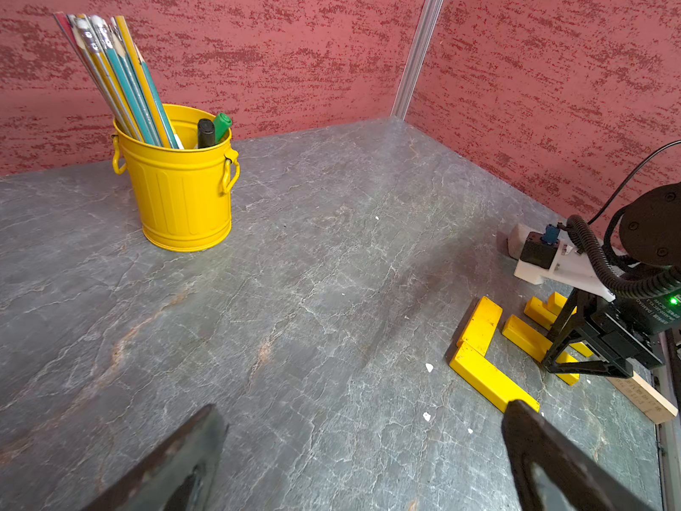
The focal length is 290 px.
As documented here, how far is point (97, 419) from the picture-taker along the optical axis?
220 millimetres

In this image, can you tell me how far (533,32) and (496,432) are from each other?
0.777 meters

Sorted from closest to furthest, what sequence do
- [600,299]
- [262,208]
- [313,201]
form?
[600,299]
[262,208]
[313,201]

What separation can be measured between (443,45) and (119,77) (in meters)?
0.783

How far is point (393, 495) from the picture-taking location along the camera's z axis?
0.221 metres

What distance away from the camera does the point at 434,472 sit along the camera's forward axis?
0.237 m

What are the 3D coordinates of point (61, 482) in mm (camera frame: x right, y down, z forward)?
(-173, 132, 195)

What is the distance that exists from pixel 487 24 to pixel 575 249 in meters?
0.657

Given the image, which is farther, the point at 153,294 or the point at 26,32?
the point at 26,32

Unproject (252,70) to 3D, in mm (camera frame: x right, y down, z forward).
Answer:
(-146, -293, 496)

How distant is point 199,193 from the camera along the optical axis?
0.982 ft

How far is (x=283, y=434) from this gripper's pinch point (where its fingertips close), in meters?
0.171

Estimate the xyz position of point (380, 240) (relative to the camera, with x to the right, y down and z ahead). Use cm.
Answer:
(6.2, -2.2, 43.6)

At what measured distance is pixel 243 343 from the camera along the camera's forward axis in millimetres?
280

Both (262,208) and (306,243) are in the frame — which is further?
(262,208)

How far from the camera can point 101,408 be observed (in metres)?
0.225

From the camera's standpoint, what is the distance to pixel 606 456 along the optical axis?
0.900ft

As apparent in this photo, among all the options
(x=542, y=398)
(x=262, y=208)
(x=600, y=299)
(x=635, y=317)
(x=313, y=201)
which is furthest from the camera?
(x=313, y=201)

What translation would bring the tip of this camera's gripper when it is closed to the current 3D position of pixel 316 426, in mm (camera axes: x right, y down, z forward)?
(-28, 84, 148)

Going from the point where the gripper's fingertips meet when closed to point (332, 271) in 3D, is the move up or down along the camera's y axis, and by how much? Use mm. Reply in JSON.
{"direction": "up", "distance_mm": 31}

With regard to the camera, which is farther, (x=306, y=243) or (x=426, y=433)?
(x=306, y=243)

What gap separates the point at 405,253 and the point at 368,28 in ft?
1.656

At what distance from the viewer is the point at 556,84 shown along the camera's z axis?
61.1 cm

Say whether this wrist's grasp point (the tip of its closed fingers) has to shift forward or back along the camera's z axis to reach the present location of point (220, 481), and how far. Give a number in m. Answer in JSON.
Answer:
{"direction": "forward", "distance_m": 0.113}

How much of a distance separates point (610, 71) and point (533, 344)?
0.602 meters

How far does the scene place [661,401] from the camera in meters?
0.309

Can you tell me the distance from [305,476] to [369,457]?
0.053 metres
